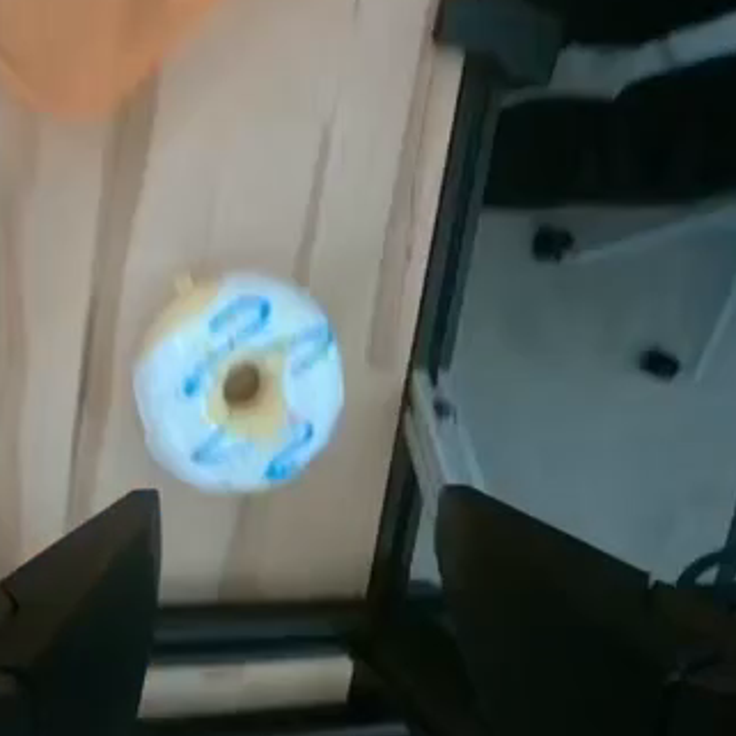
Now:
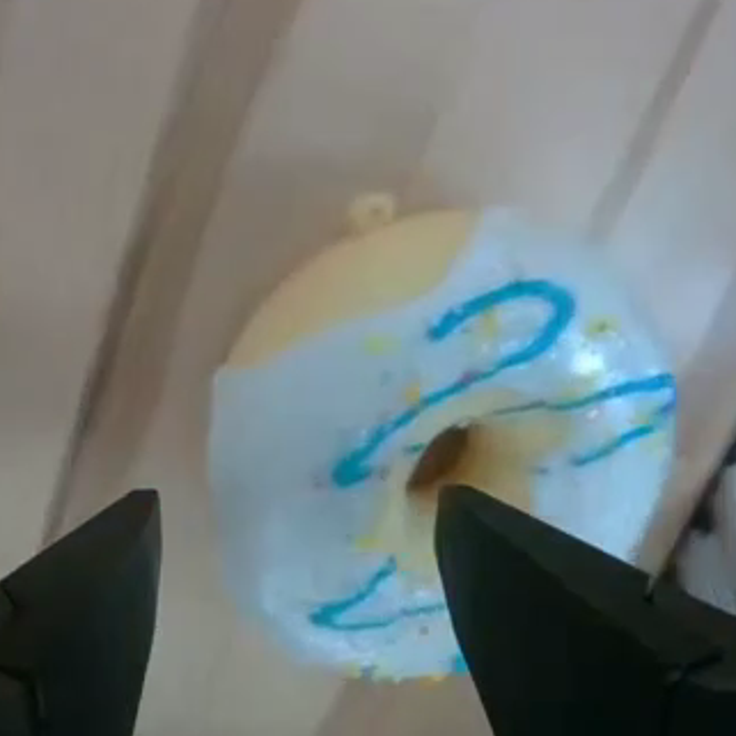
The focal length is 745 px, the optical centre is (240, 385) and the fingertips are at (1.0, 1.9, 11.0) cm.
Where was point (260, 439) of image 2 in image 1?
[153, 385]
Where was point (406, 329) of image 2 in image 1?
[201, 327]
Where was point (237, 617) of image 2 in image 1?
[161, 469]
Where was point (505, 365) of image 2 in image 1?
[247, 335]
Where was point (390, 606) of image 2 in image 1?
[225, 446]
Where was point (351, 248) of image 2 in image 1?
[178, 302]
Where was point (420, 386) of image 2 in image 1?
[211, 348]
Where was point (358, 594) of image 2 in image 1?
[209, 444]
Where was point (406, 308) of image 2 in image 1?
[198, 319]
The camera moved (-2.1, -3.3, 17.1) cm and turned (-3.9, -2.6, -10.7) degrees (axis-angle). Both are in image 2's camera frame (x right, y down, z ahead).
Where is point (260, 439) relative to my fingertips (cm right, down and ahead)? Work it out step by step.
Match in image 1: (153, 385)
Lens distortion: small
With the camera's turn undone = (153, 385) rotated by (3.9, 2.6, 10.7) degrees = (193, 322)
Shift in y = 322 - 439 = -117 px
Pixels from centre = 322 - 385 = -63 px
Depth = (focal length · move down - pixels from centre · move ahead) / shift = (745 · (-3.3) - (-63) · 17.1) / (-117) = (-2458.5 - (-1077.3)) / (-117) = -1381.2 / (-117) = 11.8 cm
Right of the camera = (x - centre x) · depth / focal length = (260 - 240) · 11.8 / 745 = 0.3 cm
Down from the camera = (y - centre y) · depth / focal length = (439 - 385) · 11.8 / 745 = 0.9 cm
Offset = (right, down, depth) - fingertips = (0.3, 0.9, 11.8) - (1.0, 1.9, 11.0) = (-0.7, -1.0, 0.8) cm
Would the fingertips close on that exact spot? maybe
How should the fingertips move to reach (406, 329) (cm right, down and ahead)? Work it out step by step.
Match in image 1: (201, 327)
Lens distortion: small
With the camera's turn undone = (201, 327) rotated by (3.9, 2.6, 10.7) degrees = (251, 273)
Shift in x = 251 - 406 = -155 px
Pixels from centre = 251 - 240 = 11 px
Depth = (focal length · move right - pixels from centre · move ahead) / shift = (745 · (-2.1) - 11 · 17.1) / (-155) = (-1564.5 - 188.1) / (-155) = -1752.6 / (-155) = 11.3 cm
Right of the camera = (x - centre x) · depth / focal length = (406 - 240) · 11.3 / 745 = 2.5 cm
Down from the camera = (y - centre y) · depth / focal length = (329 - 385) · 11.3 / 745 = -0.8 cm
Offset = (right, down, depth) - fingertips = (2.5, -0.8, 11.3) - (1.0, 1.9, 11.0) = (1.5, -2.7, 0.3) cm
Would the fingertips close on that exact spot? no
